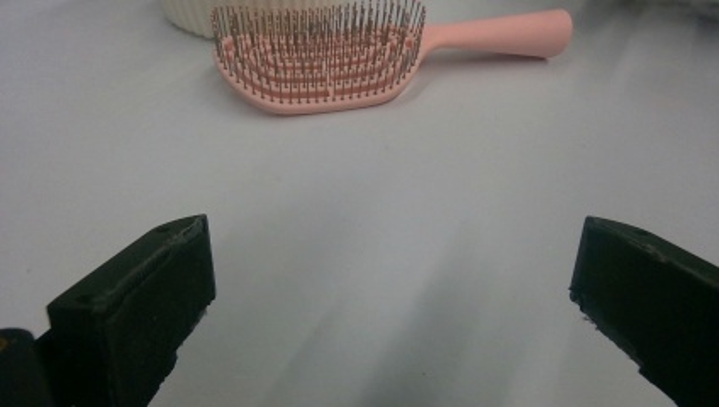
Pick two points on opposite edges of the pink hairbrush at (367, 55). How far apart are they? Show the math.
Real span: about 22.2 cm
Endpoints: (216, 62), (565, 46)
Span in pixels = sqrt((565 - 216)^2 + (62 - 46)^2) = 349 px
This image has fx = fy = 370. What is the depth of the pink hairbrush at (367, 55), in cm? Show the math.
Depth = focal length * real span / span in pixels = 370 * 22.2 / 349 = 23.5 cm
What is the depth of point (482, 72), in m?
0.246
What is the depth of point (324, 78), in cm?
21.1
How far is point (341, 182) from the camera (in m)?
0.182
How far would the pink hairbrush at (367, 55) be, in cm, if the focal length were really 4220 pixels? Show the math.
Depth = focal length * real span / span in pixels = 4220 * 22.2 / 349 = 268.4 cm
